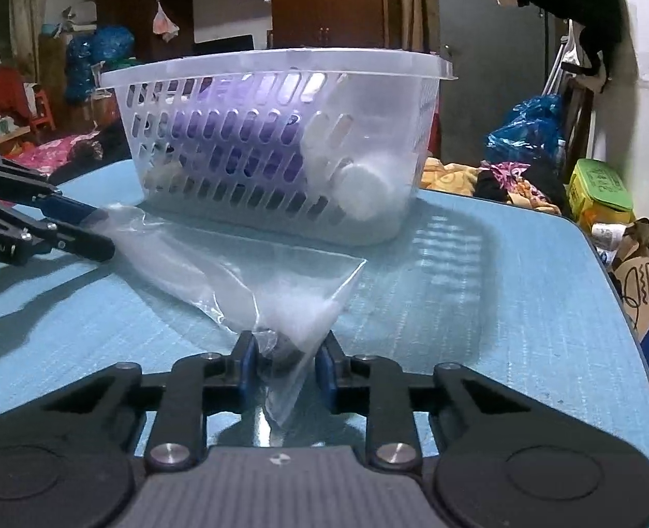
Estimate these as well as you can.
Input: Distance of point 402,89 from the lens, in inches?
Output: Its depth is about 8.0 inches.
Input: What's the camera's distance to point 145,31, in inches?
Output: I'd estimate 103.0 inches.
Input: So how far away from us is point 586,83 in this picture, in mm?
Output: That's 1053 millimeters.
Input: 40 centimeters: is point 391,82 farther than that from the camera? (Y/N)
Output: N
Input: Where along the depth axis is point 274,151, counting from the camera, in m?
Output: Its depth is about 0.250 meters.
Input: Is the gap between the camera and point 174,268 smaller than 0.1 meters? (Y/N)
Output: N
